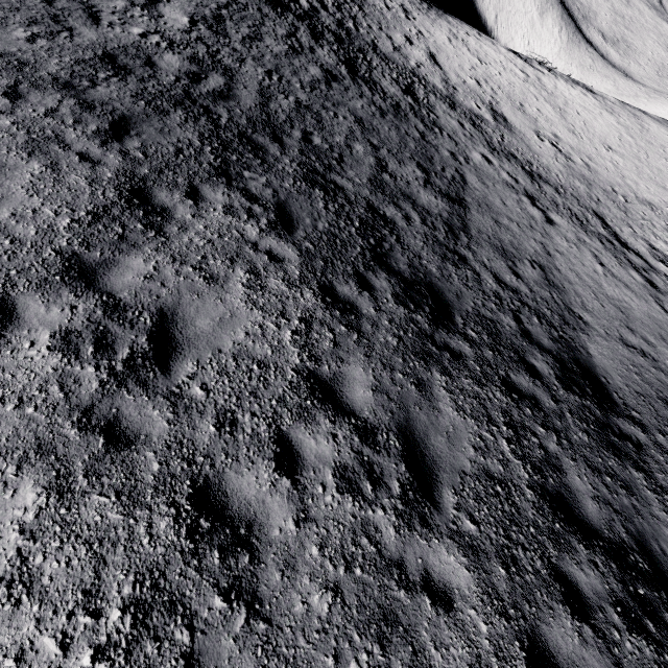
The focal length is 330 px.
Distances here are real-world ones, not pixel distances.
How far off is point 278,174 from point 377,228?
2.96 m

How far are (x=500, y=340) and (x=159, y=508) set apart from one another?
285 inches

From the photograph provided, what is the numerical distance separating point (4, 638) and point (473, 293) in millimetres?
9402

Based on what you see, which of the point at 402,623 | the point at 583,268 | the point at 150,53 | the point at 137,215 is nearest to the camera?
the point at 402,623

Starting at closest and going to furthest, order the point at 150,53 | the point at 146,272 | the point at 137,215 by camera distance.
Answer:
the point at 146,272, the point at 137,215, the point at 150,53

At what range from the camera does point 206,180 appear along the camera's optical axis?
7.56 metres

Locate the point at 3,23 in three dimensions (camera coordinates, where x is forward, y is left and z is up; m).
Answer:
(8.16, 8.07, 7.59)

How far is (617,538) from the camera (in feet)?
16.9

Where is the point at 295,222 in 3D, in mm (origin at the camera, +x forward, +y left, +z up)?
(7723, 881, 2570)

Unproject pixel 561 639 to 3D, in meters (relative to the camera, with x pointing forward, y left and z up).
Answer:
(3.95, -2.68, -3.61)

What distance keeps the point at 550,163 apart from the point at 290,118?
16.5 m

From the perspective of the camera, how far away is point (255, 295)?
591 cm

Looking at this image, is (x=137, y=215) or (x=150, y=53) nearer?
(x=137, y=215)

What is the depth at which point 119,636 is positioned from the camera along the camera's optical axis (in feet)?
9.46

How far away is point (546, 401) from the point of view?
6.79m

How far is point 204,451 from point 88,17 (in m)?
13.4

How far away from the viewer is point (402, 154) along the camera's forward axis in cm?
1277

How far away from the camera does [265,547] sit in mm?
3641

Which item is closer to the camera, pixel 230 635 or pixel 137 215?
pixel 230 635

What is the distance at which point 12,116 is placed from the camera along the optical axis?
654cm

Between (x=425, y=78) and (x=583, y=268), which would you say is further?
(x=425, y=78)

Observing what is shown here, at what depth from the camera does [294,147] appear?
999 cm

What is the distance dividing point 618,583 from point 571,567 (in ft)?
2.44
